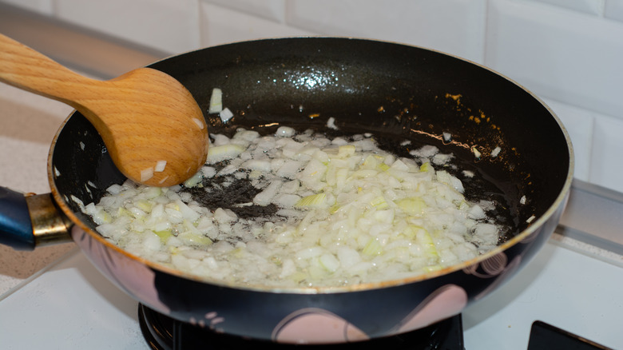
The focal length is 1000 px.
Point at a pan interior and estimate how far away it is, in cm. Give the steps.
Pixel: (358, 106)
Opposite edges: (74, 114), (557, 126)
Span in the image = sqrt((557 - 74)**2 + (126 - 114)**2) = 483 px
Physical span ~ 28.4 cm
Distance = focal length * physical span / span in the image = 1000 * 28.4 / 483 = 58.8 cm
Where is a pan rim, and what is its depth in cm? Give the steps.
Pixel: (335, 288)
Opposite edges: (75, 224), (566, 192)
Span in the image = sqrt((566 - 75)**2 + (224 - 192)**2) = 492 px
Physical span ~ 21.1 cm
Distance = focal length * physical span / span in the image = 1000 * 21.1 / 492 = 42.9 cm
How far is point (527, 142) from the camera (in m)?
0.54
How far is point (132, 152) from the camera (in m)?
0.52
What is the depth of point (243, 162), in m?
0.57
